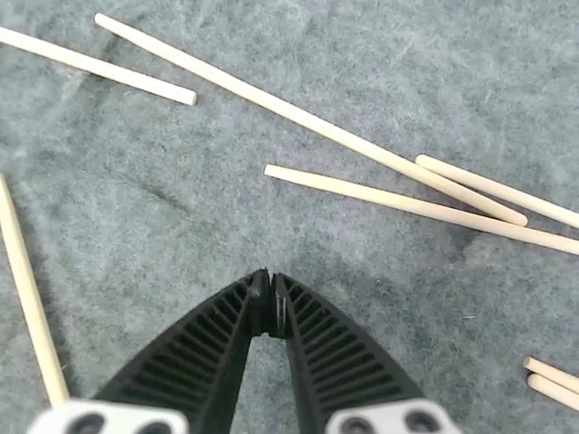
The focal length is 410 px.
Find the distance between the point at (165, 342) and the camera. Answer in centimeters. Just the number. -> 9.4
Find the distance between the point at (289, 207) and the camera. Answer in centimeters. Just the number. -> 16.3
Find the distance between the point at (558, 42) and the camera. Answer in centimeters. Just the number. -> 19.4
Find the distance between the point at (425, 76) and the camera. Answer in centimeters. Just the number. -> 18.3
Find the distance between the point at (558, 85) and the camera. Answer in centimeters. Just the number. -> 18.8
